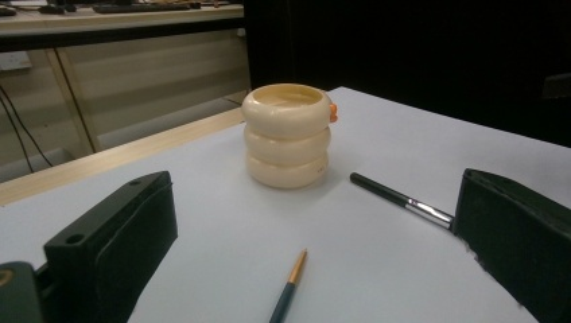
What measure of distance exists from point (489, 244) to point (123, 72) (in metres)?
1.575

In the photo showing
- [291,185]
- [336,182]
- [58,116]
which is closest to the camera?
[291,185]

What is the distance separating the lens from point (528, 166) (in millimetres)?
391

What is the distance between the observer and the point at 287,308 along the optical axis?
0.216m

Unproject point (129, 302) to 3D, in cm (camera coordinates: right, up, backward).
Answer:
(-3.6, -3.3, -6.7)

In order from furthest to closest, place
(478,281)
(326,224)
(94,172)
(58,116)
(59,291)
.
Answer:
(58,116), (94,172), (326,224), (478,281), (59,291)

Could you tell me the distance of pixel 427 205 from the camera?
1.000 feet

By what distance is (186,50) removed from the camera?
1.529 metres

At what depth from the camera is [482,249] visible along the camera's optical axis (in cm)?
7.9

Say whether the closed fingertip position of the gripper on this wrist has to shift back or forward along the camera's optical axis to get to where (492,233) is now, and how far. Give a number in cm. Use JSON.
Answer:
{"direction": "back", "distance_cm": 3.8}

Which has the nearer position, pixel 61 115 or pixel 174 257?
pixel 174 257

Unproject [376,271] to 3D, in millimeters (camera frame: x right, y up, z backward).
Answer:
(77, -92, -246)

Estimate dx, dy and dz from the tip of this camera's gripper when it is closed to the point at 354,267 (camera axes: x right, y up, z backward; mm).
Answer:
(50, -83, -136)

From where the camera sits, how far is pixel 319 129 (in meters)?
0.311

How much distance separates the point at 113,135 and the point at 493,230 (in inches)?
64.12

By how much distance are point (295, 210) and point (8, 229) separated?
27.8 cm

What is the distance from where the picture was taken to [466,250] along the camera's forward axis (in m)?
0.266

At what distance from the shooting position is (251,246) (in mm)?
268

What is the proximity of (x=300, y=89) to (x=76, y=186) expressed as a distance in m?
0.289

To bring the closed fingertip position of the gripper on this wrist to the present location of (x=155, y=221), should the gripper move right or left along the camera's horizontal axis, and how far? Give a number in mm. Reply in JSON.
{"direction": "left", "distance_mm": 43}

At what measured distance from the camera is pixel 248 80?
190.0cm

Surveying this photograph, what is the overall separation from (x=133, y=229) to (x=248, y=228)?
22.7cm

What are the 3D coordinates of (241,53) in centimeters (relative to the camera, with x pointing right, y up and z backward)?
(-27.2, 67.4, -180.5)

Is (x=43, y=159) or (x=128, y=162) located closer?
(x=128, y=162)

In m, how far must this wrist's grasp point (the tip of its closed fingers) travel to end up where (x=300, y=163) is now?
0.208

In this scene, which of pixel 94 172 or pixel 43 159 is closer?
pixel 94 172

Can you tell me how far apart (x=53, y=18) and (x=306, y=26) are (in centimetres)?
102.0
